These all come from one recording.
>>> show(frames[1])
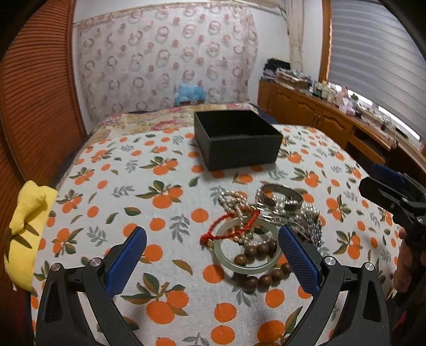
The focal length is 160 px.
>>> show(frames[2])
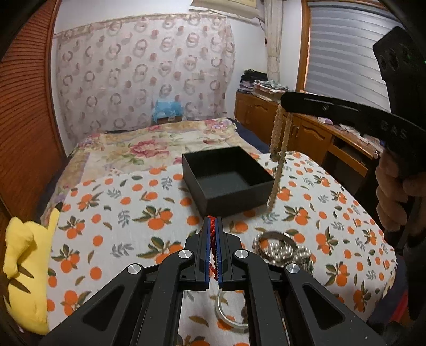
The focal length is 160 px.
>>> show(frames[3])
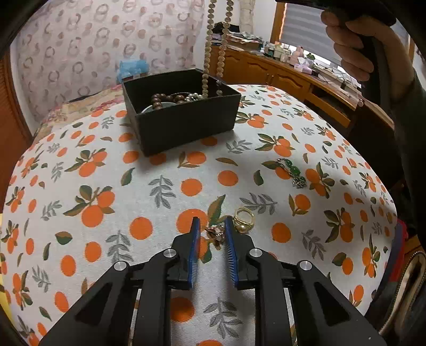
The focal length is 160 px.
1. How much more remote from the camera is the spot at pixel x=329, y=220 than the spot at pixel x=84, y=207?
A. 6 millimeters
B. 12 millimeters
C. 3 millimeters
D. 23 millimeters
D
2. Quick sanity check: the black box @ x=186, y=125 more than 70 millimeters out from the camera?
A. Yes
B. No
A
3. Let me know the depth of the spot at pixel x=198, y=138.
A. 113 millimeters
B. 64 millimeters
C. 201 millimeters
C
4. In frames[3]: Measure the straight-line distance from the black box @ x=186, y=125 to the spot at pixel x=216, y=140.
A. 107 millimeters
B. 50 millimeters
B
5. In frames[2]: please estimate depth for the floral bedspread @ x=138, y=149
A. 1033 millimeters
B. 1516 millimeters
A
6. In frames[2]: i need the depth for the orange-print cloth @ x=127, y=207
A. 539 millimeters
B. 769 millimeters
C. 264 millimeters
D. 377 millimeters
C
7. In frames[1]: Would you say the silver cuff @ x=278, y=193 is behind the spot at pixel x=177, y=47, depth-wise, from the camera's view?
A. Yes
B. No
B
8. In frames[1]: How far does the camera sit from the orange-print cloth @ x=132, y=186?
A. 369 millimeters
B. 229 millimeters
B
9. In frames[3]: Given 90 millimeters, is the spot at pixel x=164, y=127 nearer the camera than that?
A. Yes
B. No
B
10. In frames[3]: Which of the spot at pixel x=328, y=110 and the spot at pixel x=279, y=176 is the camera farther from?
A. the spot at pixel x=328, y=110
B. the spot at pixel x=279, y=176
A
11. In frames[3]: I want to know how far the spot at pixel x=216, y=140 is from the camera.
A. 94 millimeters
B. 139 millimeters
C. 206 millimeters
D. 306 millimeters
C
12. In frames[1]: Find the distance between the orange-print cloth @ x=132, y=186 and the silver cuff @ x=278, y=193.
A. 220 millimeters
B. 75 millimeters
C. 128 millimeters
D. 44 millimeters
A
